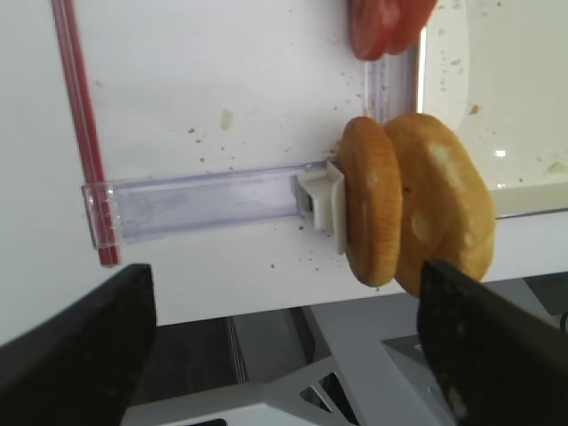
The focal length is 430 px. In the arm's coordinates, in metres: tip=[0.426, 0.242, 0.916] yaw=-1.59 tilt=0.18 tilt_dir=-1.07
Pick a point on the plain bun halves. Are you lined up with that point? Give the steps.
Plain bun halves: pixel (414, 214)
Where the gripper would land: (246, 170)
Offset right in the image ≈ 0.078 m
Offset up in the image ≈ -0.010 m
Image right, in the arm's axes = (cos(yaw), sin(yaw)) = (cos(-1.59), sin(-1.59)) = (-0.019, -1.000)
Image up, in the arm's axes = (-sin(yaw), cos(yaw)) = (1.000, -0.019)
Move = offset right × image right + offset up × image up = 0.078 × (-0.019, -1.000) + (-0.010) × (1.000, -0.019) = (-0.011, -0.078) m
New position = tip + move = (0.426, 0.242) + (-0.011, -0.078) = (0.415, 0.164) m
Length of the move = √((-0.011)² + (-0.078)²) = 0.079 m
Lined up (within 0.02 m)? 0.079 ≥ 0.02, so no
